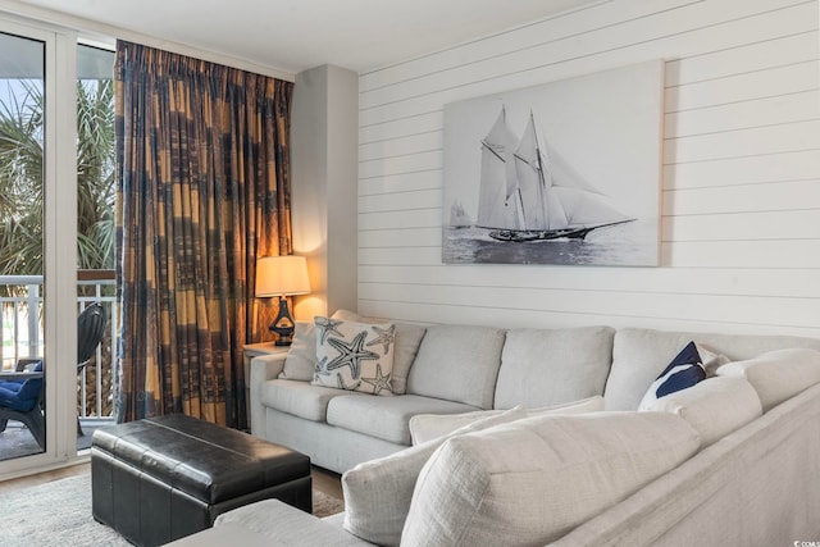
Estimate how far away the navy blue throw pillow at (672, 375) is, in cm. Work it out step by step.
Edges: (698, 346), (638, 410)
True size ~ 33.2 cm
Size in pixels = sqrt((698 - 638)**2 + (410 - 346)**2) = 88 px
Focal length ~ 640 px
Depth = focal length * true size / size in pixels = 640 * 33.2 / 88 = 241.5 cm
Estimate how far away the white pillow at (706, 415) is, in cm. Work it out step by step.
Edges: (649, 407), (762, 413)
True size ~ 28.0 cm
Size in pixels = sqrt((762 - 649)**2 + (413 - 407)**2) = 113 px
Depth = focal length * true size / size in pixels = 640 * 28.0 / 113 = 158.6 cm
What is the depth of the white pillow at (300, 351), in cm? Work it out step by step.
Edges: (311, 321), (295, 380)
True size ~ 38.7 cm
Size in pixels = sqrt((311 - 295)**2 + (380 - 321)**2) = 61 px
Depth = focal length * true size / size in pixels = 640 * 38.7 / 61 = 406.0 cm
